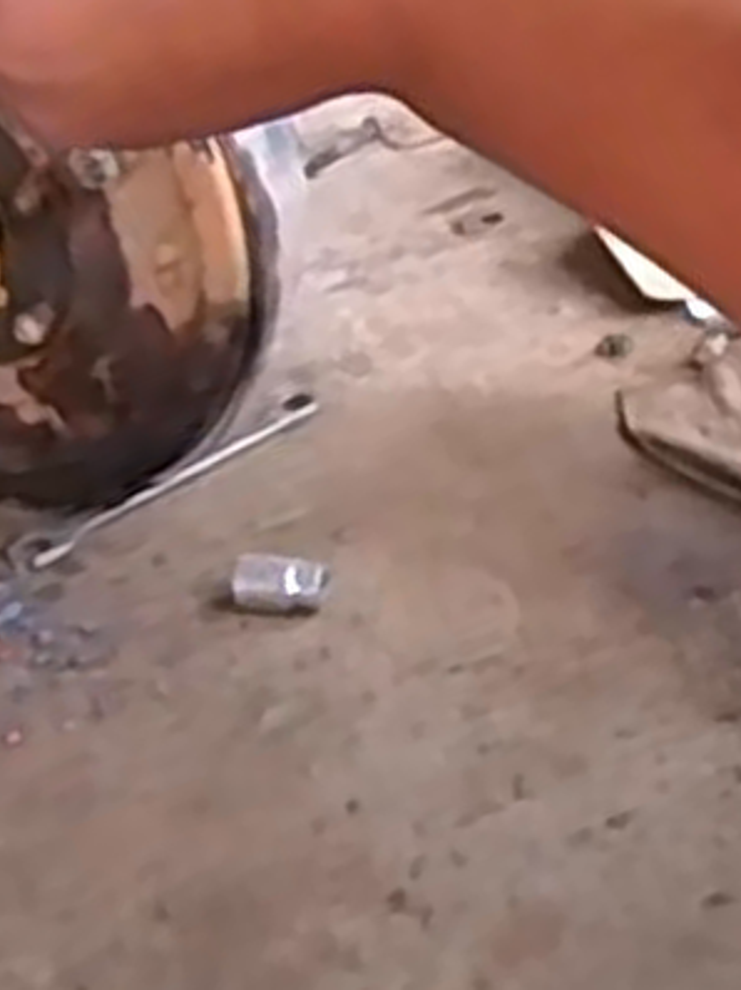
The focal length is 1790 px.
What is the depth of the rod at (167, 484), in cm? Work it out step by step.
Edges: (18, 557), (317, 400)
Physical span ≈ 17.3 cm
Span in the image = √((317 - 18)² + (557 - 400)²) = 338 px
Distance = focal length × physical span / span in the image = 1790 × 17.3 / 338 = 91.6 cm
